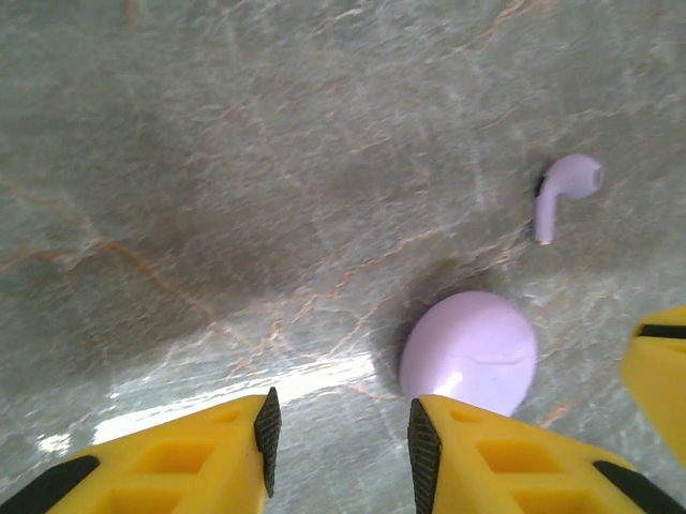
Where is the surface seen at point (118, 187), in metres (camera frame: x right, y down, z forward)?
(-0.051, -0.016, 0.097)

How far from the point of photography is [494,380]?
5.23 inches

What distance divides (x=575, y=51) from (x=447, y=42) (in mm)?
55

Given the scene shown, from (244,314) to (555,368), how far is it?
0.450 feet

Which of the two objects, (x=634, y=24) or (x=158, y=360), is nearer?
(x=158, y=360)

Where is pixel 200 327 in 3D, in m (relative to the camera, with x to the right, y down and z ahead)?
(-0.037, 0.018, 0.112)

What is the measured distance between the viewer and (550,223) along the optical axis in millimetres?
151

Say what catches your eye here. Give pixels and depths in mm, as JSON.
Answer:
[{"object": "lavender case", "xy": [471, 351], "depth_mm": 126}]

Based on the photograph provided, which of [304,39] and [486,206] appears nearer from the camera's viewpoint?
[304,39]

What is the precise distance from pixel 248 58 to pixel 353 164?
39 millimetres

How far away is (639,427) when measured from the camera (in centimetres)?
21.7

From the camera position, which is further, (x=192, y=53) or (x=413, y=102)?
(x=413, y=102)

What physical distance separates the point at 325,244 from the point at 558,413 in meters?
0.14

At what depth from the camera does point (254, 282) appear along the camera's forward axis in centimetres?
11.6

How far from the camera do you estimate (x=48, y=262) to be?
0.10 meters

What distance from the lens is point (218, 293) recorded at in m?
0.11

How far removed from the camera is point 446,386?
0.12m

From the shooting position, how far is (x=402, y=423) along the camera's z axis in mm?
149
